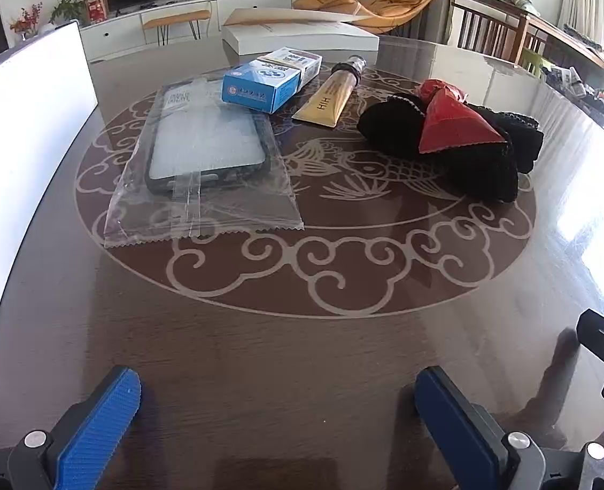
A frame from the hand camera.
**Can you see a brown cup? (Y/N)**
N

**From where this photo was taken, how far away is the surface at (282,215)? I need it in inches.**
about 6.7 inches

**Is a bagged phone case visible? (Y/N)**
Y

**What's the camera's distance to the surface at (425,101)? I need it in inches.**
about 7.9 inches

